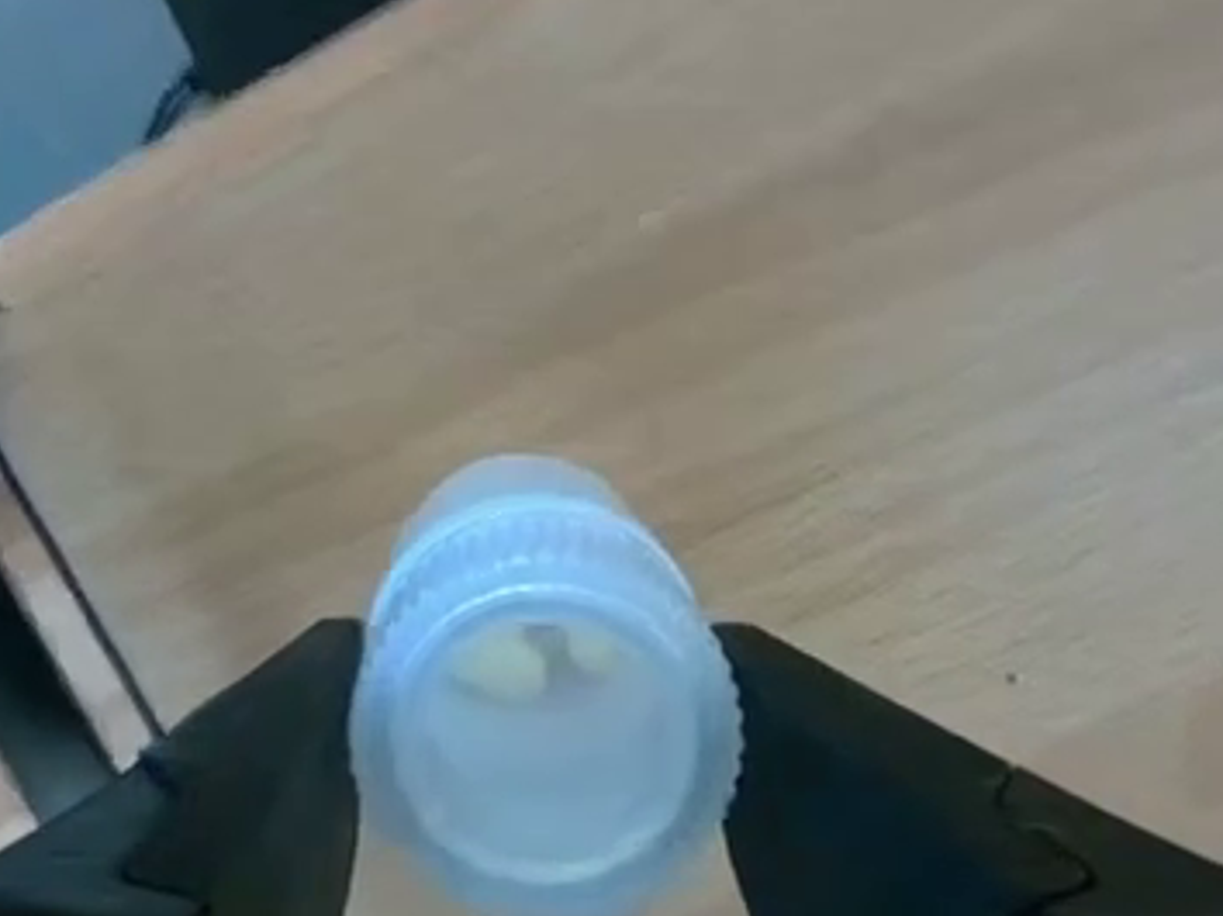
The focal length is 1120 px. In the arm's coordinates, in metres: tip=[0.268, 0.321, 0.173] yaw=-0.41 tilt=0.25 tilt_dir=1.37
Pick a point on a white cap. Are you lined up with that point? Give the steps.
White cap: pixel (540, 734)
Spot straight below the gripper: (556, 678)
Error right in the picture ≈ -0.002 m
Error up in the picture ≈ 0.000 m
Picture right, in the arm's axes = (cos(yaw), sin(yaw)) = (cos(-0.41), sin(-0.41)) = (0.917, -0.399)
Picture up, in the arm's axes = (-sin(yaw), cos(yaw)) = (0.399, 0.917)
Move = error right × picture right + error up × picture up = -0.002 × (0.917, -0.399) + 0.000 × (0.399, 0.917) = (-0.002, 0.001) m
Target = tip + move = (0.268, 0.321) + (-0.002, 0.001) = (0.266, 0.322) m
Distance to move = √((-0.002)² + 0.001²) = 0.002 m
Lined up (within 0.02 m)? 0.002 < 0.02, so yes
